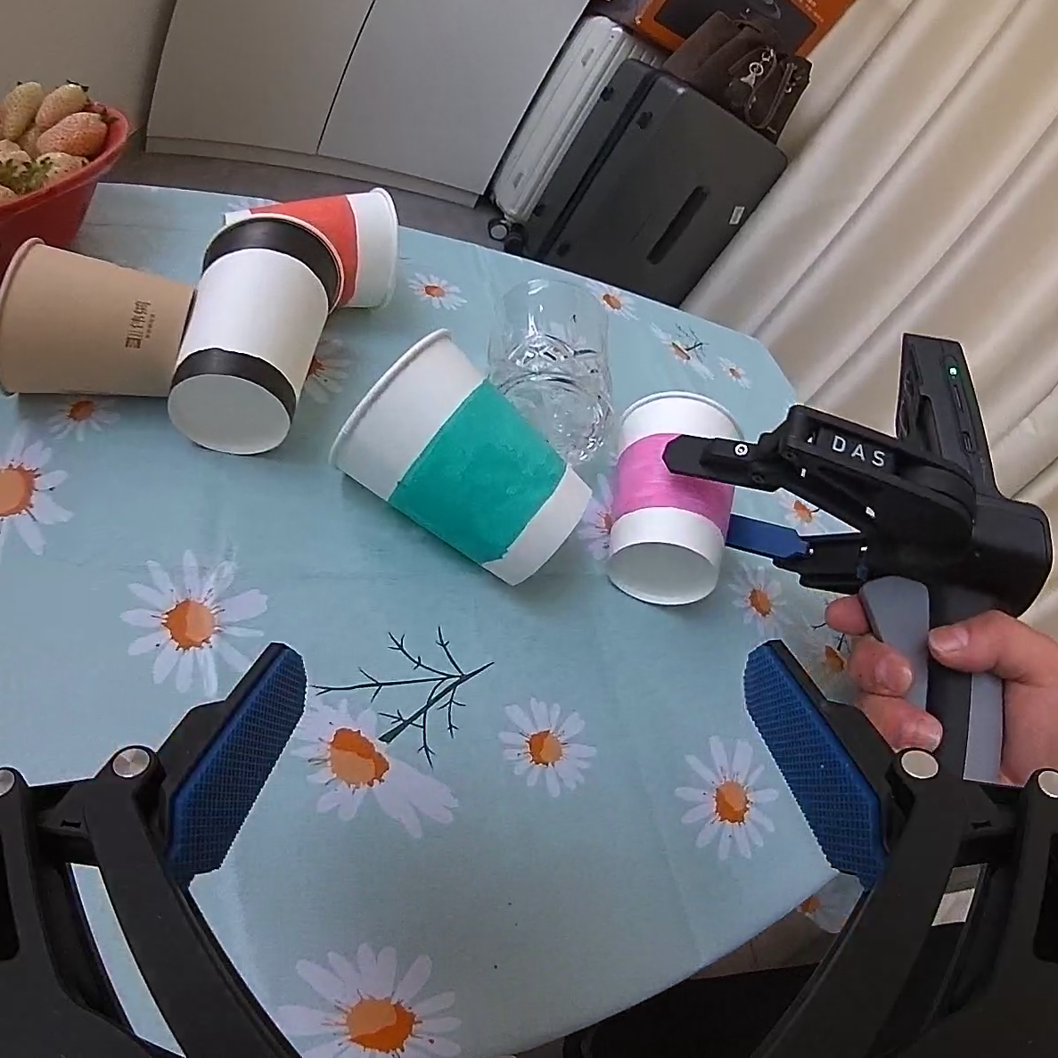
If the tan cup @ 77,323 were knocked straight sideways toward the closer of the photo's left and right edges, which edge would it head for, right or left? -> left
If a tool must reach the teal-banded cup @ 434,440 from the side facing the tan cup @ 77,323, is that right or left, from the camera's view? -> left
